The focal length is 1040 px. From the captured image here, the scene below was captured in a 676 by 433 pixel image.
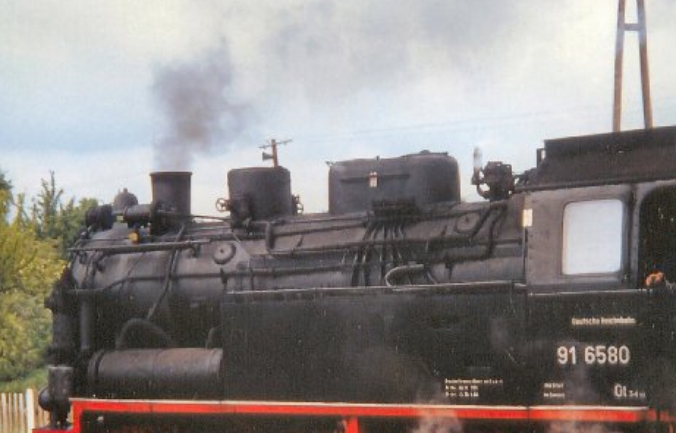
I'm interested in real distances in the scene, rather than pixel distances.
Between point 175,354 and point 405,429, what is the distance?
262cm

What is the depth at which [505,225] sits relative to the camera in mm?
8334

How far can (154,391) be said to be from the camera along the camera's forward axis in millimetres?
9701

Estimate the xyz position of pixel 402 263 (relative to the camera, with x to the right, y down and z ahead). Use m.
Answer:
(0.55, 0.40, 8.87)

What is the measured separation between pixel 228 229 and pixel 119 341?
155 centimetres

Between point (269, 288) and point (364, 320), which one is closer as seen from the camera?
point (364, 320)

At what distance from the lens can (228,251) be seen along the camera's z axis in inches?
401

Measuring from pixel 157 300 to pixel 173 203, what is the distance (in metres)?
1.31

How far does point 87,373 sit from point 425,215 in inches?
153

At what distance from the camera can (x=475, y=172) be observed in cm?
878

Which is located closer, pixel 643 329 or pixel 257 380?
pixel 643 329

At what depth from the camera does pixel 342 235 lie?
9.54 meters

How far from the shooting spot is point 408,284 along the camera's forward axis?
858 cm

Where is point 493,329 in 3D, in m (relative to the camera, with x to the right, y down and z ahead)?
(1.12, 0.82, 7.46)

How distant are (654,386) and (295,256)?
3.86 metres

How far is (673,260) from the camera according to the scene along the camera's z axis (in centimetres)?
711

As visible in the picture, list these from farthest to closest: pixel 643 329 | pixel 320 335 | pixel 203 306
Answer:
pixel 203 306 > pixel 320 335 > pixel 643 329

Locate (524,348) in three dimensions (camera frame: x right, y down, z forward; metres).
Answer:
(1.32, 0.94, 7.31)

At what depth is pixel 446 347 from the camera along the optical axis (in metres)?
7.64

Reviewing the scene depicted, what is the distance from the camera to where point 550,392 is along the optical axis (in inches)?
283

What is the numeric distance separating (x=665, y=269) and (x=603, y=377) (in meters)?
0.88

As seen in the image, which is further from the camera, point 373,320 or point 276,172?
point 276,172

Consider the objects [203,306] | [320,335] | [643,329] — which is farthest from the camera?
[203,306]
